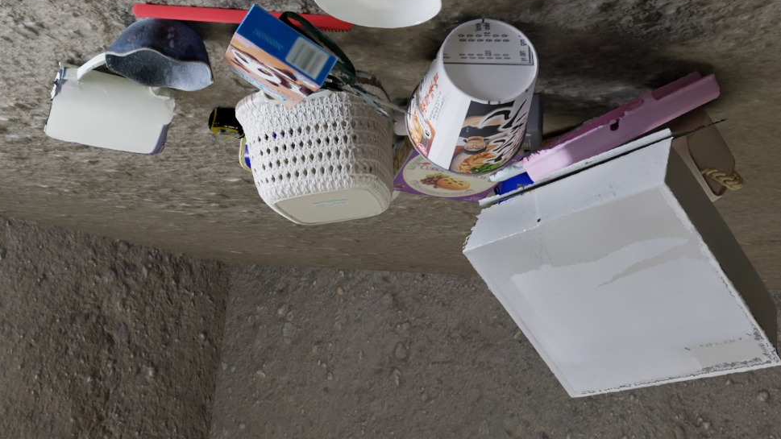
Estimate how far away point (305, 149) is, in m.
0.850
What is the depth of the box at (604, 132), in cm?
74.6
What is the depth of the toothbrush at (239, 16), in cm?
70.6
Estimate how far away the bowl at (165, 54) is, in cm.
75.0
